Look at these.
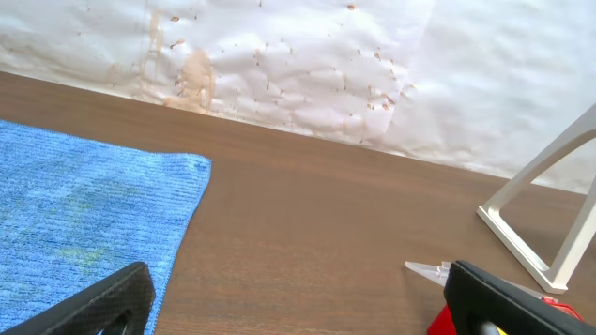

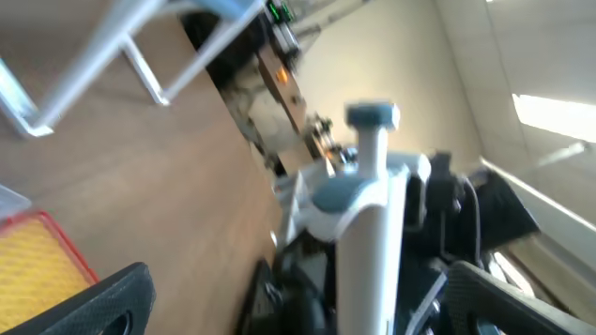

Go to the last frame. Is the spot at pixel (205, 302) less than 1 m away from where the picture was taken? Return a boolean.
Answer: true
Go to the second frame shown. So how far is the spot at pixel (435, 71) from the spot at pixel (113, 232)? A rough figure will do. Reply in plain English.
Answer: The segment joining the spot at pixel (435, 71) and the spot at pixel (113, 232) has a length of 3.80 m.
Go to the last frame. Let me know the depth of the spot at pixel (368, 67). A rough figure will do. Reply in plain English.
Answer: The distance between the camera and the spot at pixel (368, 67) comes out to 3.44 m.
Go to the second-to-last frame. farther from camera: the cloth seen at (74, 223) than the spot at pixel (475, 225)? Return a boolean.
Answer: false
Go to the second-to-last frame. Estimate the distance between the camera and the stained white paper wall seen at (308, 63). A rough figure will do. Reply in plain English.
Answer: The stained white paper wall seen at (308, 63) appears at a camera distance of 0.56 m.
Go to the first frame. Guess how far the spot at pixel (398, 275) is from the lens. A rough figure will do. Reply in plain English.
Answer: The camera is separated from the spot at pixel (398, 275) by 0.35 m.
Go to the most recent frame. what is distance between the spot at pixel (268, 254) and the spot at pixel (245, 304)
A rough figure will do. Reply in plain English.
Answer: The vector from the spot at pixel (268, 254) to the spot at pixel (245, 304) has a length of 0.20 m.
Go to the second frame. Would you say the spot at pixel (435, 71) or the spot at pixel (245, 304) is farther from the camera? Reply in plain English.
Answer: Checking the spot at pixel (435, 71) against the spot at pixel (245, 304), the farther from the camera turns out to be the spot at pixel (435, 71).
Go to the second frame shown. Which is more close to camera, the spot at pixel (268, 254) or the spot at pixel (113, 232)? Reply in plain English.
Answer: Between the spot at pixel (113, 232) and the spot at pixel (268, 254), the nearer to the camera turns out to be the spot at pixel (113, 232).
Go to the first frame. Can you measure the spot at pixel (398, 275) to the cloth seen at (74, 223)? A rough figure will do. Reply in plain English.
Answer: Measured point to point, the spot at pixel (398, 275) and the cloth seen at (74, 223) are 0.34 m apart.
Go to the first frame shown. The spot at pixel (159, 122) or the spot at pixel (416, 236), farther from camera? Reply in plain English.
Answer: Out of the spot at pixel (159, 122) and the spot at pixel (416, 236), the one further from the camera is the spot at pixel (159, 122).
